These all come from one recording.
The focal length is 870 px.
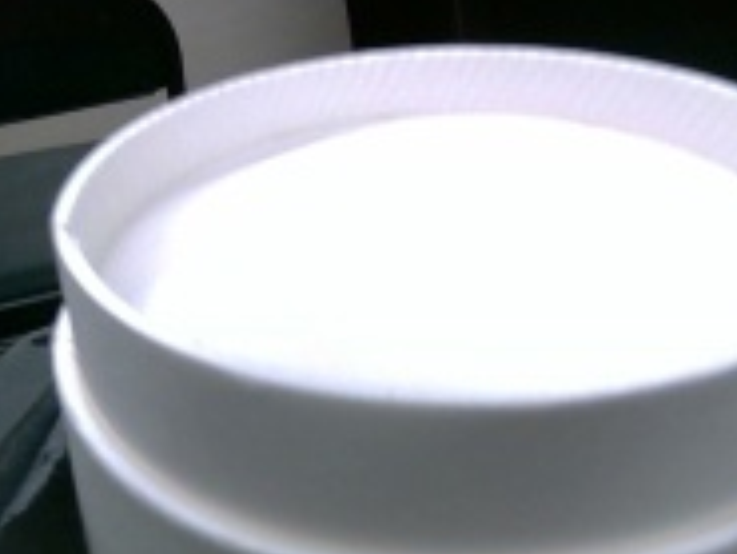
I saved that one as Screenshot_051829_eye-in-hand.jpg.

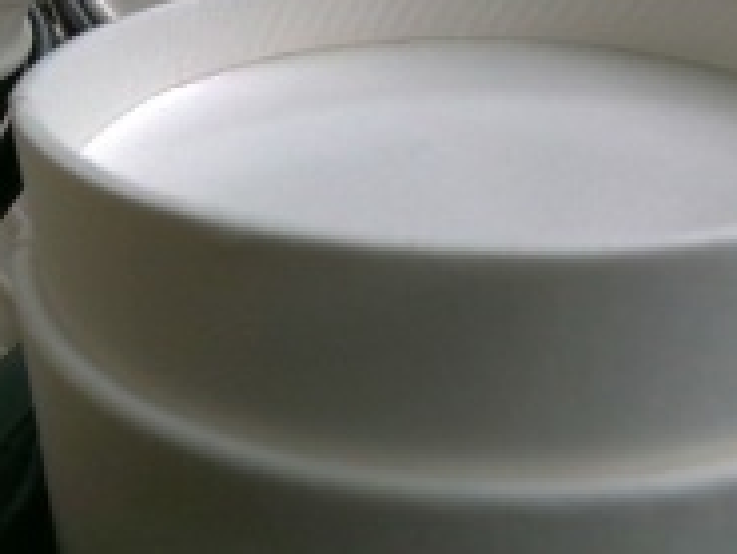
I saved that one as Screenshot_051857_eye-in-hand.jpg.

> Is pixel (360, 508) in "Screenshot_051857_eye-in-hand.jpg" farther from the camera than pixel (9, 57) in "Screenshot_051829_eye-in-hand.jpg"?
nope
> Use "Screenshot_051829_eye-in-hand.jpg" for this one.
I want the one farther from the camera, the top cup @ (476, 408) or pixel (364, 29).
pixel (364, 29)
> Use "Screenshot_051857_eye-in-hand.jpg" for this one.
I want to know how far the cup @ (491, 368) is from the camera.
0.042 m
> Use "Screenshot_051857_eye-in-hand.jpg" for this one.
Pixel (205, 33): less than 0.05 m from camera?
nope
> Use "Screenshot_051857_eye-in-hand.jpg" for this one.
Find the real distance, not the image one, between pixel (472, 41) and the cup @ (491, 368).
0.066 m
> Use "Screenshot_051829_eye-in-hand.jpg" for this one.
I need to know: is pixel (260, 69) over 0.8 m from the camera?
yep
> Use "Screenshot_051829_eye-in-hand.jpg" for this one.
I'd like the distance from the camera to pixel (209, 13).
1.548 m
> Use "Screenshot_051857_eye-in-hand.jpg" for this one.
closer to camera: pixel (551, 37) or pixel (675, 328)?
pixel (675, 328)
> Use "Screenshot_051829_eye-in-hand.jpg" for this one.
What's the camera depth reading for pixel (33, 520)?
0.073 m
